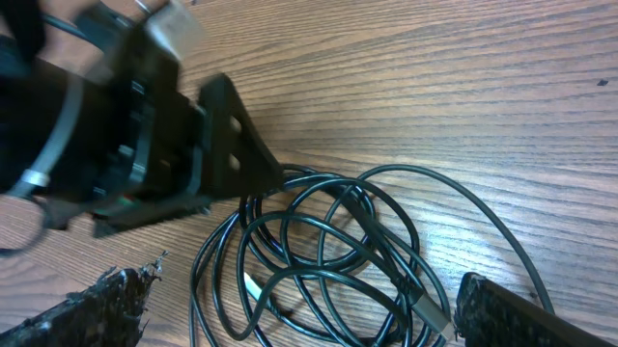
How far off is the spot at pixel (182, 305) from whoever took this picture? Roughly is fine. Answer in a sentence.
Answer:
The spot at pixel (182, 305) lies at roughly 26 cm from the camera.
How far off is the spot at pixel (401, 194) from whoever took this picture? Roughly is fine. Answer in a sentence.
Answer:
The spot at pixel (401, 194) lies at roughly 22 cm from the camera.
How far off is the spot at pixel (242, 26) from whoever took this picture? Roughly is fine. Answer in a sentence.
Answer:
The spot at pixel (242, 26) lies at roughly 36 cm from the camera.
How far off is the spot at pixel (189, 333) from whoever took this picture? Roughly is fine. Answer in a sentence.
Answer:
The spot at pixel (189, 333) lies at roughly 25 cm from the camera.
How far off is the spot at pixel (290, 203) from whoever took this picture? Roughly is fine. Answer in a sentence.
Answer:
The spot at pixel (290, 203) lies at roughly 24 cm from the camera.
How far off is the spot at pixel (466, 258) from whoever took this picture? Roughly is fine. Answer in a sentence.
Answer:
The spot at pixel (466, 258) lies at roughly 19 cm from the camera.
